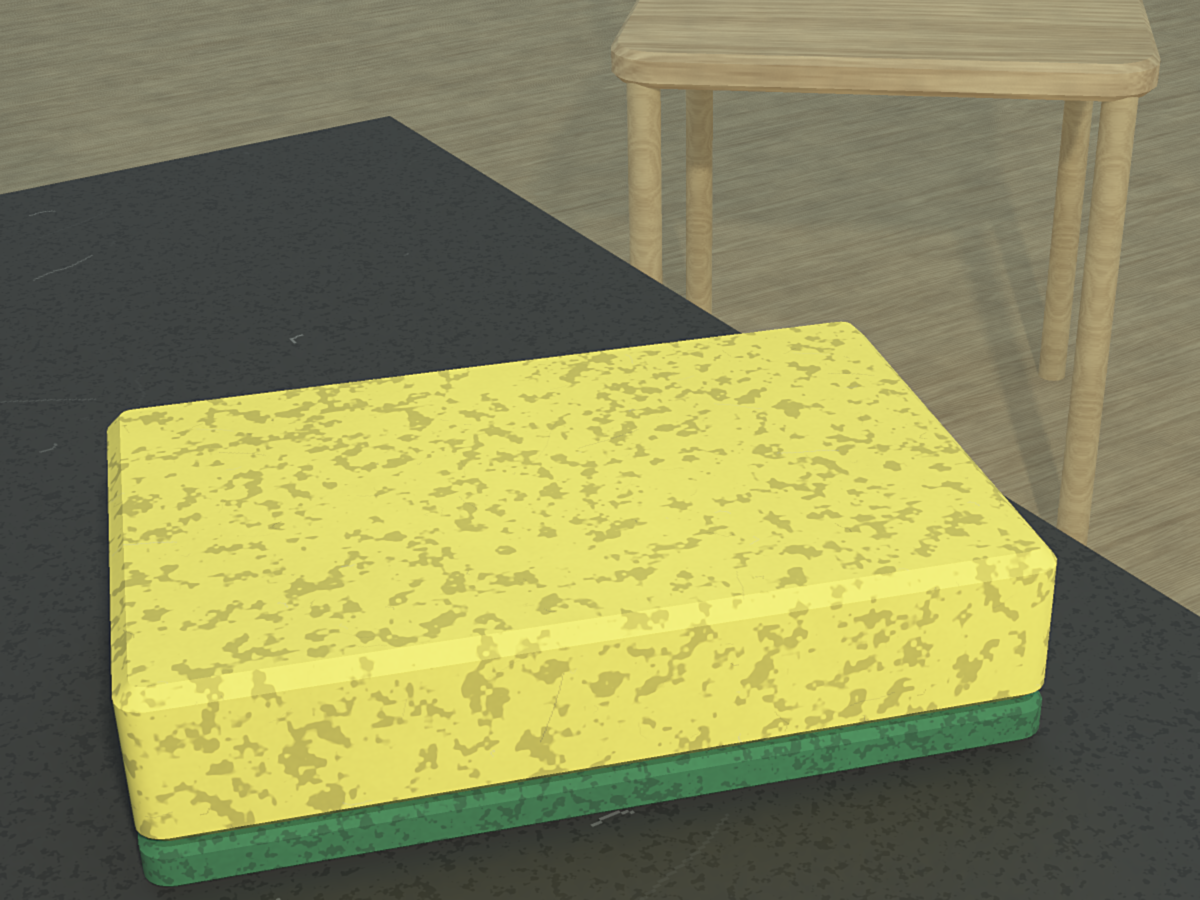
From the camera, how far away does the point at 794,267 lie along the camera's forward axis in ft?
7.53

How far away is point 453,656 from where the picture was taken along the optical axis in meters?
0.21

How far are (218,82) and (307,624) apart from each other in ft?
9.56

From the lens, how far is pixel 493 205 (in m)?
0.41

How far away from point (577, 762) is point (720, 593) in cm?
2.7

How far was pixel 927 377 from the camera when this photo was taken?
2.02 m

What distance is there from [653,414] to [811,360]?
0.094 feet

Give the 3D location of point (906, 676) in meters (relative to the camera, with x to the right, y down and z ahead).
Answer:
(0.037, 0.028, 0.230)

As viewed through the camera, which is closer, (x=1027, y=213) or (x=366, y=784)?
(x=366, y=784)

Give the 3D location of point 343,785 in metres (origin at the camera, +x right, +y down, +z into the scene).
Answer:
(-0.030, 0.039, 0.218)

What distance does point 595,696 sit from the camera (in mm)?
221

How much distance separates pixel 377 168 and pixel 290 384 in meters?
0.11

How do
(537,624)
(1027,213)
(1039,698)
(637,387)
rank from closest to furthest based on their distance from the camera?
(537,624) < (1039,698) < (637,387) < (1027,213)

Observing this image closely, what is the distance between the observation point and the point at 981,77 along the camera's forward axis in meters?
1.48

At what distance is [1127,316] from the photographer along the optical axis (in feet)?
7.04

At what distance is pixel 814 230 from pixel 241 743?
7.315 feet

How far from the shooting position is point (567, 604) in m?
0.22

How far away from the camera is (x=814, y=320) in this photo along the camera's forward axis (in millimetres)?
2157

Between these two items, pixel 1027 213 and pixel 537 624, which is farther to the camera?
pixel 1027 213

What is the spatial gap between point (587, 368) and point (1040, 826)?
0.307ft

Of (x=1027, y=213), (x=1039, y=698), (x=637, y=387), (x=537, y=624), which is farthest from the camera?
(x=1027, y=213)

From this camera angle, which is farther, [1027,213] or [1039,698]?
[1027,213]

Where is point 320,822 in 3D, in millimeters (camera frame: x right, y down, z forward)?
(-33, 44, 221)
